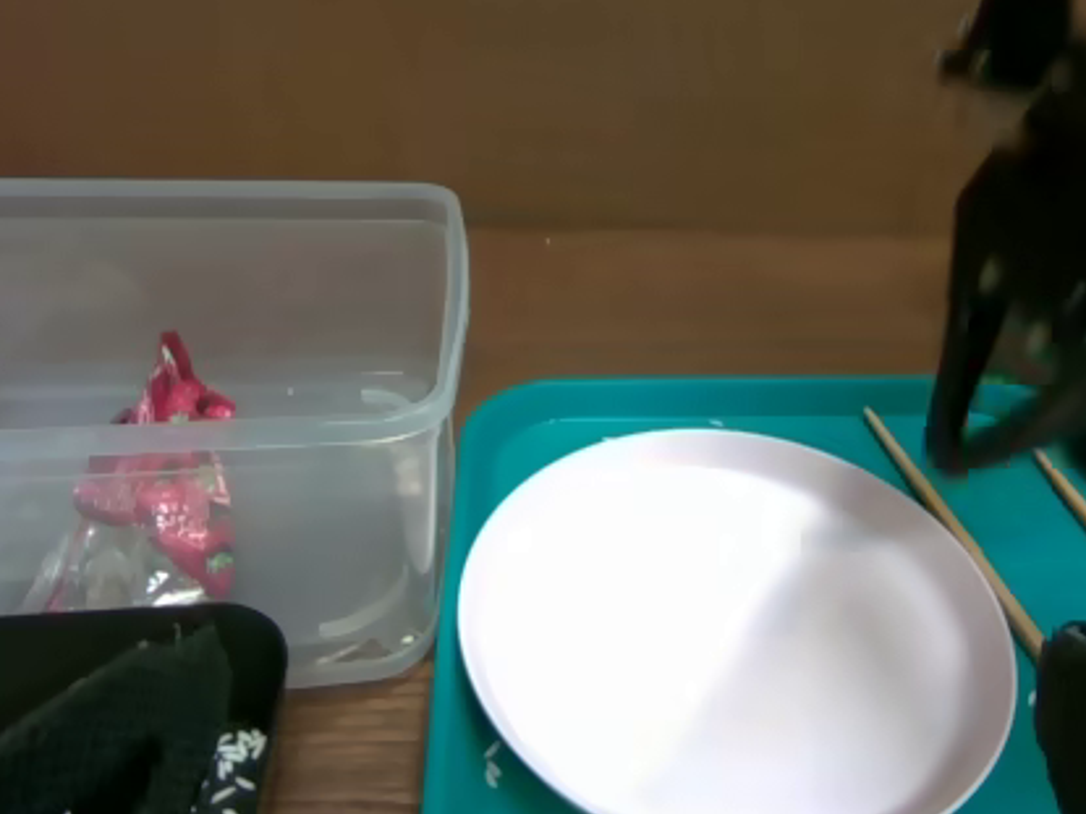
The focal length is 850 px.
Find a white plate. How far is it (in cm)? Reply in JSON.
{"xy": [741, 658], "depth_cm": 29.1}
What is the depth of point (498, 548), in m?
0.30
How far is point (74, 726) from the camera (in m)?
0.07
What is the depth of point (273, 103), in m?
0.56
